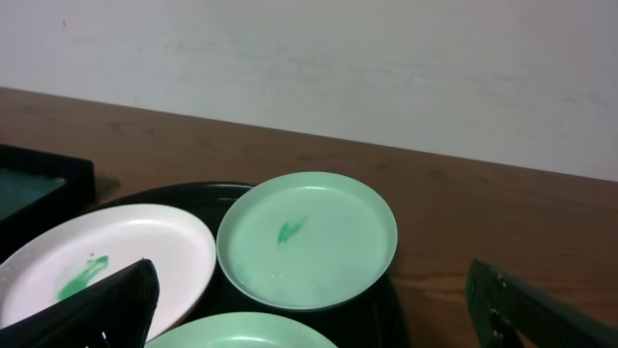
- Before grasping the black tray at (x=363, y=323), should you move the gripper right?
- yes
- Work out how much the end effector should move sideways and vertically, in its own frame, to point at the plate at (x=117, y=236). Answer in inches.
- left: 8.0 inches, down: 5.1 inches
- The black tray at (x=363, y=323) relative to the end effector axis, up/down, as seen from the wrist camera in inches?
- down: 6.1 inches
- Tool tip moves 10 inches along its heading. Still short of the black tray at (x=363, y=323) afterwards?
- no
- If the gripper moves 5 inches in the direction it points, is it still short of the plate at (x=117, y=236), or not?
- yes
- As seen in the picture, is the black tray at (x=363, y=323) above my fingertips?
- no
